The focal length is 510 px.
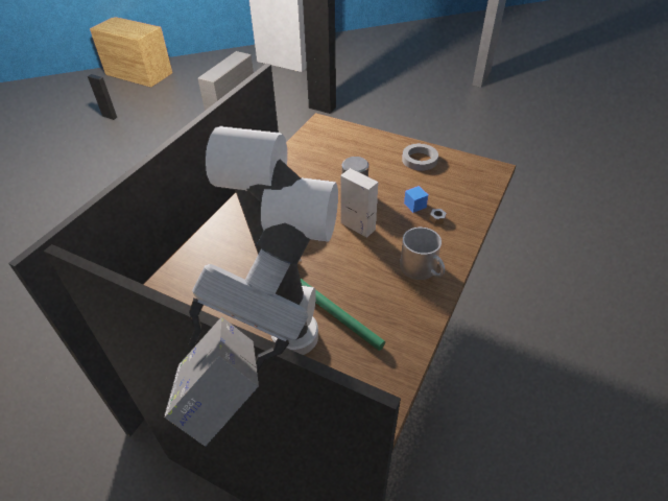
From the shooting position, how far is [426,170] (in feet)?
5.124

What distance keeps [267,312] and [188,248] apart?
729 millimetres

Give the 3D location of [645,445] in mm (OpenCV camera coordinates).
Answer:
(1019, 637, 1678)

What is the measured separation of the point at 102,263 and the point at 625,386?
177.3cm

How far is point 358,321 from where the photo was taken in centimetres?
114.1

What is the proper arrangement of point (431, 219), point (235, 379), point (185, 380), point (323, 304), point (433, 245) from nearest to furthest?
point (235, 379)
point (185, 380)
point (323, 304)
point (433, 245)
point (431, 219)

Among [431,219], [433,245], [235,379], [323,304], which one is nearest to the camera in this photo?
[235,379]

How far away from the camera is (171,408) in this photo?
610mm

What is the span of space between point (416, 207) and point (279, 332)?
0.826 metres

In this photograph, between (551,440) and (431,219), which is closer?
(431,219)

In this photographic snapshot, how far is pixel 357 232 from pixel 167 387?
1.994ft

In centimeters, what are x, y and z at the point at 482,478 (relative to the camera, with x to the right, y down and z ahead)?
(46.7, 71.6, 161.2)

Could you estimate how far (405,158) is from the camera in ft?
5.143

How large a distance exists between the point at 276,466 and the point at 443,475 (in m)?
0.681

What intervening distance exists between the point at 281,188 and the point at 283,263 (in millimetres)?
99

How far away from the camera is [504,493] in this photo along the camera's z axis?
158.0 centimetres

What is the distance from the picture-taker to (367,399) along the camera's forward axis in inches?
29.93

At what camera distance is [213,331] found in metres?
0.746

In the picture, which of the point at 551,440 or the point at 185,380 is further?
the point at 551,440

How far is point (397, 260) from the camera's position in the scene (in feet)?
4.273

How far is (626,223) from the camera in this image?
2.415 meters

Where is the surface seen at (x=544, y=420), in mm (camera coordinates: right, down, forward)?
(715, 576, 1743)
